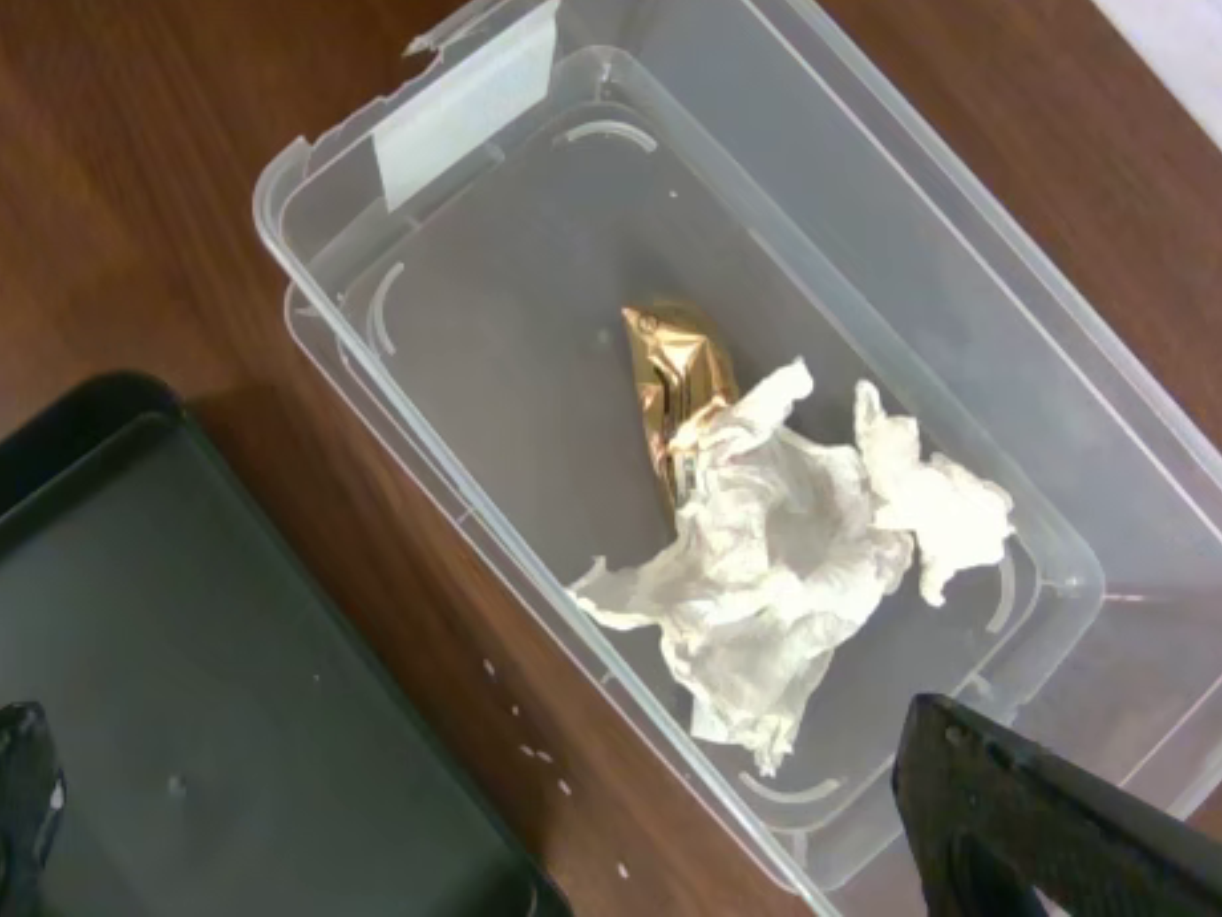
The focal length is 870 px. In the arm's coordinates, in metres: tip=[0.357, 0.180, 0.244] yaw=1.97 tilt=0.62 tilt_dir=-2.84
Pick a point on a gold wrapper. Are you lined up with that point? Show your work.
Gold wrapper: pixel (681, 360)
Spot straight below the gripper: (439, 623)
Gap right in the picture ≈ 0.092 m
Gap up in the picture ≈ 0.101 m
Picture right, in the arm's axes = (cos(yaw), sin(yaw)) = (cos(1.97), sin(1.97)) = (-0.389, 0.921)
Picture up, in the arm's axes = (-sin(yaw), cos(yaw)) = (-0.921, -0.389)
Move = gap right · picture right + gap up · picture up = 0.092 · (-0.389, 0.921) + 0.101 · (-0.921, -0.389) = (-0.129, 0.045) m
New position = tip + move = (0.357, 0.180) + (-0.129, 0.045) = (0.228, 0.225) m
Distance to move = √((-0.129)² + 0.045²) = 0.137 m
Lined up (within 0.02 m)? 0.137 ≥ 0.02, so no
